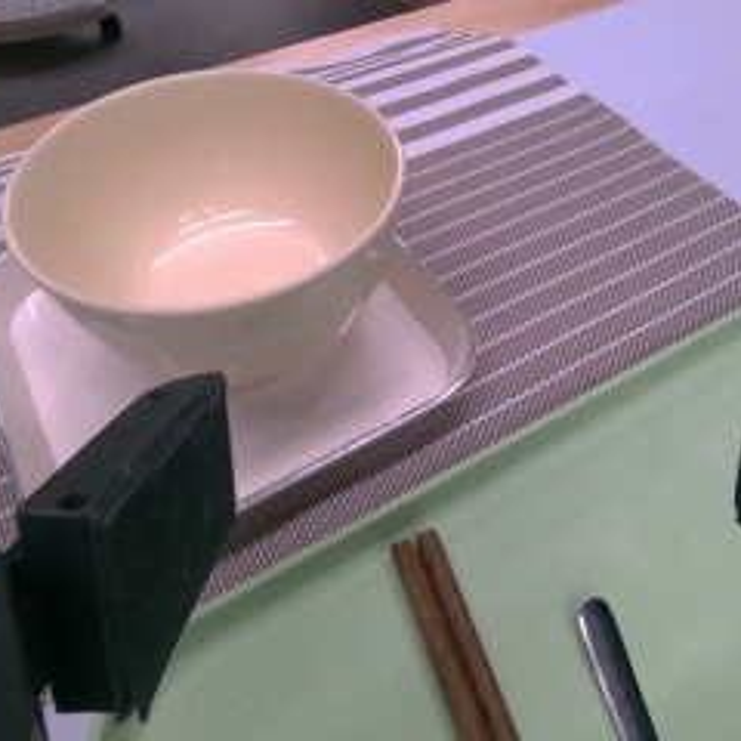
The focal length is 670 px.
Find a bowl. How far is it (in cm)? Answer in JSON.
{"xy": [199, 208], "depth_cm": 25.8}
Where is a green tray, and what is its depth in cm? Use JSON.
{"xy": [588, 510], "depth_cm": 20.9}
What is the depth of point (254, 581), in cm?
18.5
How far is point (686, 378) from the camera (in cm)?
23.9
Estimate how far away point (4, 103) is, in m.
1.431
